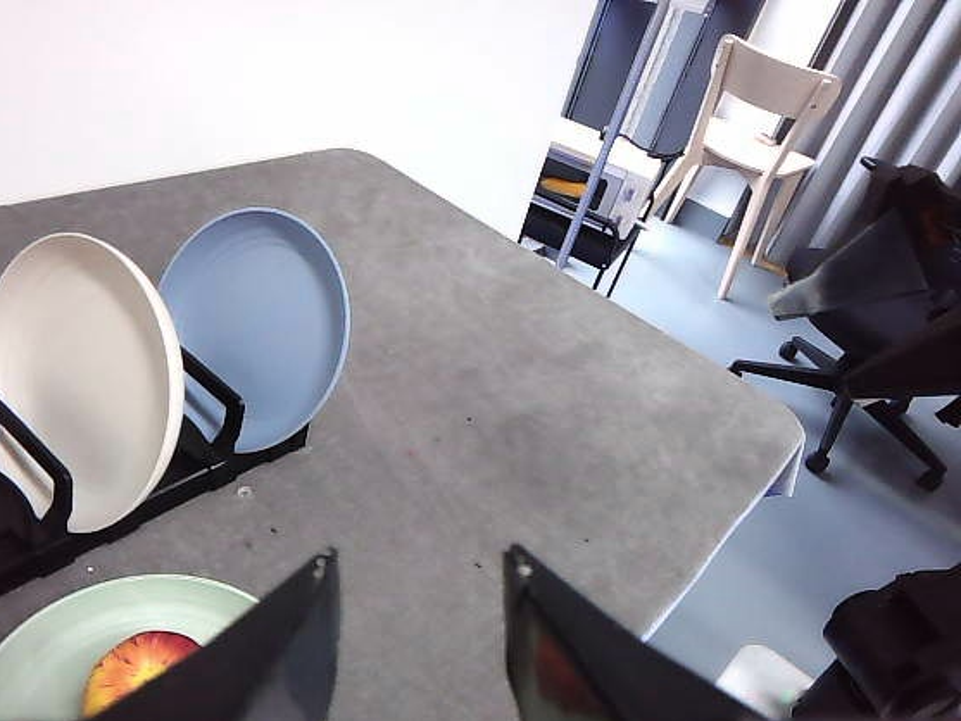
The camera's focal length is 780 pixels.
1. Work out where to send the fingers, relative to themselves, to reach the green plate at <31, 682>. Give it in inches. A rough figure will do. Format: JSON Count right and down and forward as positive.
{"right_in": -9, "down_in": 9, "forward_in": 10}
2. Which way is the apple at <142, 656> from the fingertips, left or right, and how far, in inches? A rough figure will do. Format: JSON Use signs: + is right.
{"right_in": -6}
3. How far is it, along the gripper's heading, from the fingertips to the apple at <142, 656>, in inches? A rough figure will do. Format: JSON
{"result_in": 9}
4. Am I supposed to move up or down in my camera frame to point at the apple at <142, 656>? Format: JSON
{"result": "down"}
